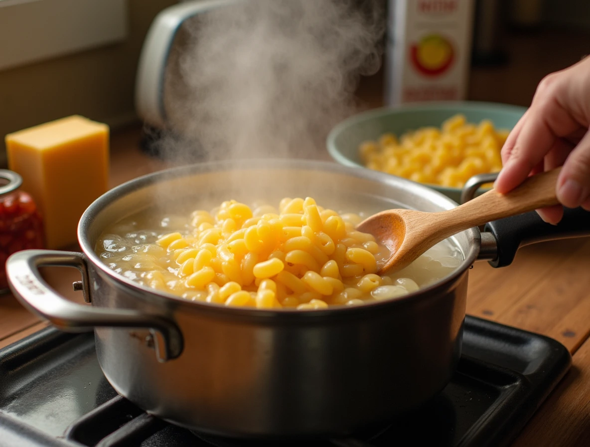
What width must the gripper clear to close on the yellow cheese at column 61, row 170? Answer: 7.0 centimeters
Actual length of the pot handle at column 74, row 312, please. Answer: 9.0 centimeters
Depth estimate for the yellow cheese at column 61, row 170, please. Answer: 72.8 centimeters
